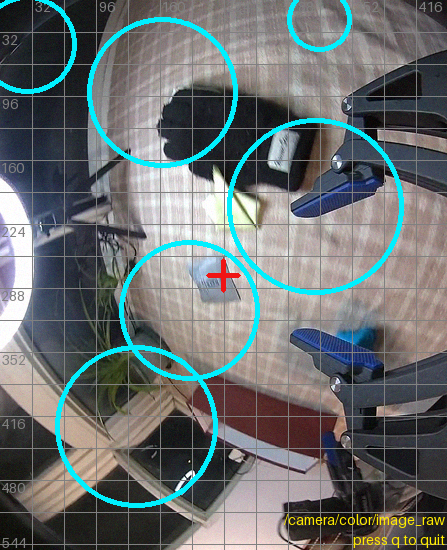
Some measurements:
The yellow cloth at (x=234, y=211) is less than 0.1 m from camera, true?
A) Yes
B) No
B
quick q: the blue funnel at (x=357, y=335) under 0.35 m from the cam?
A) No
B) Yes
B
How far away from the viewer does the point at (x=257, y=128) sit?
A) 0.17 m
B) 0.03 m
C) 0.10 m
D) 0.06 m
A
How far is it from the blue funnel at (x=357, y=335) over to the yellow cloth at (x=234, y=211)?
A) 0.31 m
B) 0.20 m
B
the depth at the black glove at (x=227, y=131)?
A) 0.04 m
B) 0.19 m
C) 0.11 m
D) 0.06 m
B
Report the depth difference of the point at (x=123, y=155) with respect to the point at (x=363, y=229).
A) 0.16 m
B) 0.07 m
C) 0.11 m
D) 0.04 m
C
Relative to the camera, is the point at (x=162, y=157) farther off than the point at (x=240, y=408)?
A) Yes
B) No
B
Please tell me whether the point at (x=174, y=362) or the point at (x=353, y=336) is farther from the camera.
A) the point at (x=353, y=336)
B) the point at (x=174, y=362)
B
